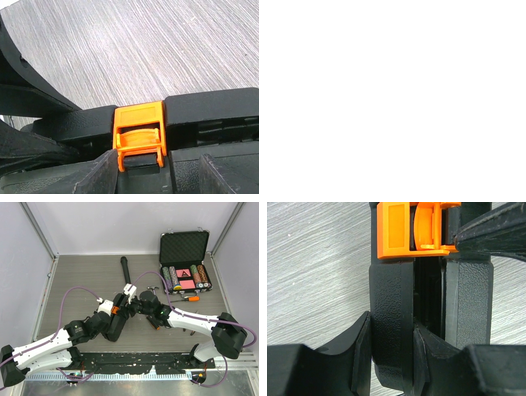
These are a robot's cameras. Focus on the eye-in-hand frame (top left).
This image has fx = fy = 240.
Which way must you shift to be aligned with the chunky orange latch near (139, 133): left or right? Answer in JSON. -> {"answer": "left"}
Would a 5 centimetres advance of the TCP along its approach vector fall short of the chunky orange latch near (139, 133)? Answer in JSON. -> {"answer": false}
